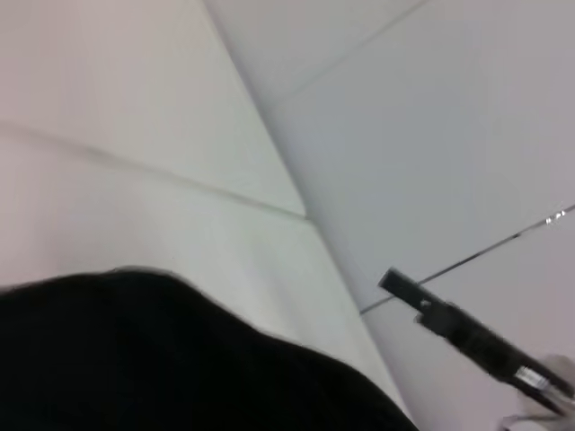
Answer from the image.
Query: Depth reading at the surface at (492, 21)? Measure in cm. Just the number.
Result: 75.3
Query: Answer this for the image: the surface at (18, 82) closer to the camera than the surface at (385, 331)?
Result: Yep.
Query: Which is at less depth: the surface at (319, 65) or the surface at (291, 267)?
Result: surface at (291, 267)
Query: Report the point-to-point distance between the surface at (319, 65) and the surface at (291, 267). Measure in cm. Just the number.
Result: 36.2
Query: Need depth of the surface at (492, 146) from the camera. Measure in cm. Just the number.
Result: 74.6
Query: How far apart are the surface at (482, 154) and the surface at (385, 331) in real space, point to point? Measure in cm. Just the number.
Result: 28.2
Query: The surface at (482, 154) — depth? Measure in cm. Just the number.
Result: 75.1
